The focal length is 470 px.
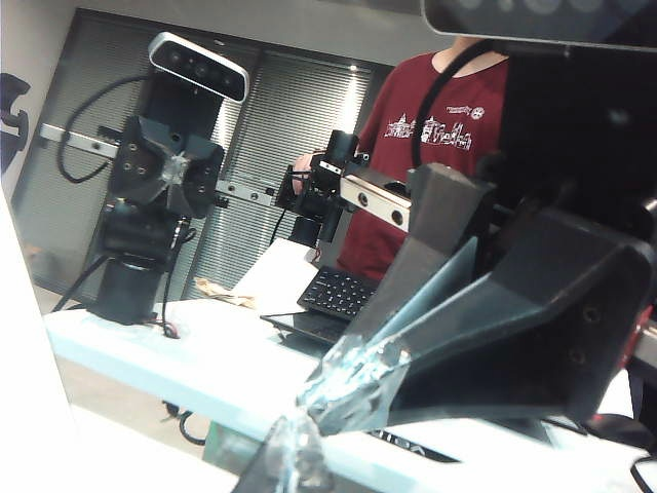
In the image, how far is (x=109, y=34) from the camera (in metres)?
2.911
